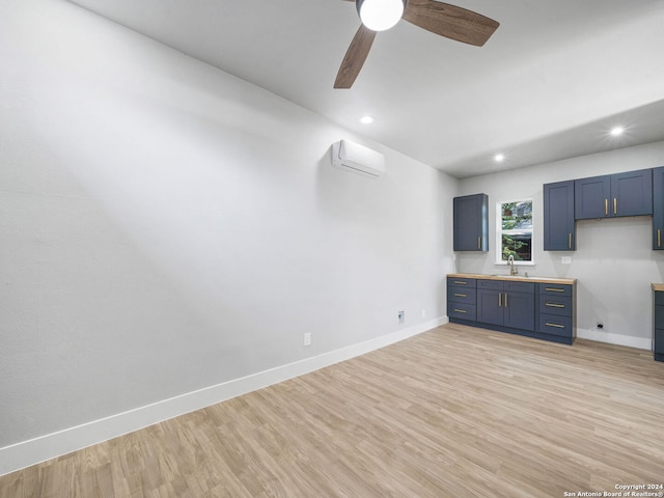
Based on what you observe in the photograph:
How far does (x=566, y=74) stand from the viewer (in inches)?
91.3

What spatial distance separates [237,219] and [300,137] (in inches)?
45.5

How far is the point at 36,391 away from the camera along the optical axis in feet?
5.33

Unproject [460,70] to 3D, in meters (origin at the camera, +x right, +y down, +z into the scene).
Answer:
(1.08, -1.50, 2.30)

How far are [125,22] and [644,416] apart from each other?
4.78m

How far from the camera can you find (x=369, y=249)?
3.66 metres

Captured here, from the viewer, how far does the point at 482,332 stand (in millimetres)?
4434

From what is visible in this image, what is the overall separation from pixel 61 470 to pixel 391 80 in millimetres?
3570

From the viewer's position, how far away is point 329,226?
10.4ft

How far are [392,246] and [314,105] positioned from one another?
2149mm

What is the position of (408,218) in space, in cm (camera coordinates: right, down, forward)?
(120, -48, 431)

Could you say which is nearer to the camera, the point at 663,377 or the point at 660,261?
the point at 663,377

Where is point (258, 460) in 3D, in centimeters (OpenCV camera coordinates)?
(-44, 128, 166)

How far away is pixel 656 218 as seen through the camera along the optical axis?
136 inches

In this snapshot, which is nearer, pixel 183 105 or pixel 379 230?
pixel 183 105

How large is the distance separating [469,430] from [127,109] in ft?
10.9

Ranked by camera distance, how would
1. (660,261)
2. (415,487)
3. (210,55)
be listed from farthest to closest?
(660,261) > (210,55) > (415,487)

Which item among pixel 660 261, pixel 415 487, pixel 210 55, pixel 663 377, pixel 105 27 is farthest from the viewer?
pixel 660 261

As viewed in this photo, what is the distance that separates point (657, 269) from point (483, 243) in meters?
2.08

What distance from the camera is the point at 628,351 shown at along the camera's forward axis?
11.8 ft

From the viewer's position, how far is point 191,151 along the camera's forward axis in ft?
7.26

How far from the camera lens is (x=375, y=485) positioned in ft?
4.86
